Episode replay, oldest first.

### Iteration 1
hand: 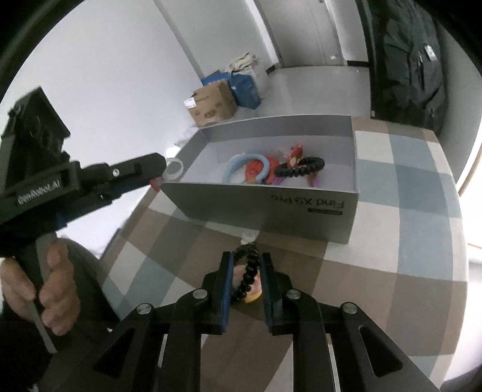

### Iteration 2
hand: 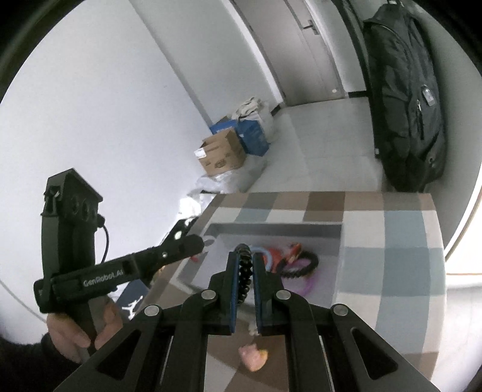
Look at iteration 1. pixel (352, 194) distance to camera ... 3.6 inches.
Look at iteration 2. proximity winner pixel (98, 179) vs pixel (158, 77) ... Pixel (98, 179).

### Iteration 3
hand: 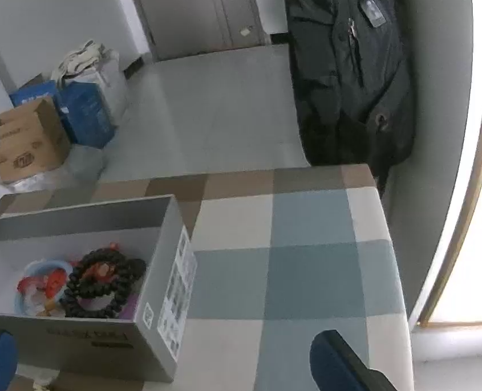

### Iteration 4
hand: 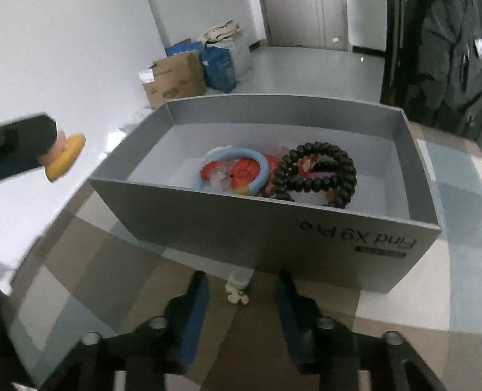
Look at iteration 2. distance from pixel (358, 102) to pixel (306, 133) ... 36.0 inches.

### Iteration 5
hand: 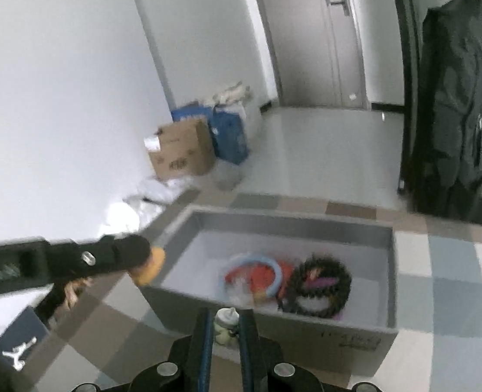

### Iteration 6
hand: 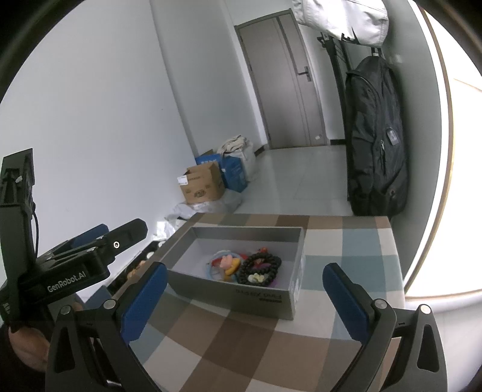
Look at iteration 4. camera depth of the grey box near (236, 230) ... 4.1 inches.
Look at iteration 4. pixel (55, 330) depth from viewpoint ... 4.5 inches.
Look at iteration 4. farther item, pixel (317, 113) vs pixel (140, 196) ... Pixel (317, 113).
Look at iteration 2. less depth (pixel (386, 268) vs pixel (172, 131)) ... Pixel (386, 268).
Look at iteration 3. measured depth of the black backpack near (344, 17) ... 13.9 inches.
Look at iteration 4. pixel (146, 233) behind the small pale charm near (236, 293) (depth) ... 1.2 inches.
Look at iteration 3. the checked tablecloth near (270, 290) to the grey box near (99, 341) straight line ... 4.5 inches.
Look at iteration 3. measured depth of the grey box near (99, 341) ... 6.0 inches.
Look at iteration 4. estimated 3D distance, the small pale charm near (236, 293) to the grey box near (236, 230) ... 1.5 inches.
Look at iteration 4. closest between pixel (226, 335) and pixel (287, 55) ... Pixel (226, 335).
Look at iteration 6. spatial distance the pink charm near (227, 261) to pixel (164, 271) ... 6.4 inches.
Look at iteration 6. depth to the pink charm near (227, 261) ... 9.9 inches.
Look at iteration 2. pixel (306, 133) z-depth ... 56.8 inches.
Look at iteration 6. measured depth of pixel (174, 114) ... 47.0 inches.
